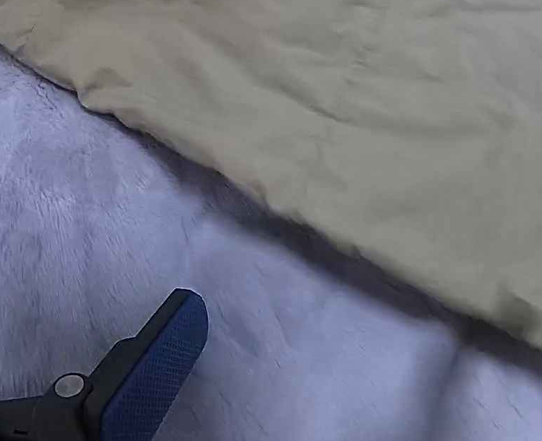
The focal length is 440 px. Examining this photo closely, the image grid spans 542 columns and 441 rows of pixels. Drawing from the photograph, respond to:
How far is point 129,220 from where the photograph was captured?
11.6 centimetres

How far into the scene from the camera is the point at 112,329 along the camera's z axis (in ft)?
0.36

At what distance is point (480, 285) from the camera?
0.362ft

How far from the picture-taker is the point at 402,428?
0.409 ft

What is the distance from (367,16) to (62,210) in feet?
0.35

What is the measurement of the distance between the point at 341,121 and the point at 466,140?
39 mm

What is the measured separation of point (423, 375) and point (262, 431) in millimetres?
54

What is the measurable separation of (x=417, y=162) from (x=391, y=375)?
0.07 metres

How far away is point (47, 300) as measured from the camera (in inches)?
4.22

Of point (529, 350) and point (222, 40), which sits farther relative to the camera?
point (529, 350)

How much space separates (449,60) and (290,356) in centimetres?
10.4

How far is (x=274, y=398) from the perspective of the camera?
0.387ft

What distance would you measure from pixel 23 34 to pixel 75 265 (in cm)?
7.0

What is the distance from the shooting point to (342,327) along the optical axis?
12.6cm

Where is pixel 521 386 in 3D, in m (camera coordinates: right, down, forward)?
(0.088, 0.066, 0.136)

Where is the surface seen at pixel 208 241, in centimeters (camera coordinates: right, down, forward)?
(-1.7, 0.6, 12.1)

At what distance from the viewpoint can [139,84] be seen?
11.4 cm

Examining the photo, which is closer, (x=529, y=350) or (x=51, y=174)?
(x=51, y=174)

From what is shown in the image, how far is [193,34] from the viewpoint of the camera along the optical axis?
0.12 m

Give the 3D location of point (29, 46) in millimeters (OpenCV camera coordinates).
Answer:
(-77, -47, 111)
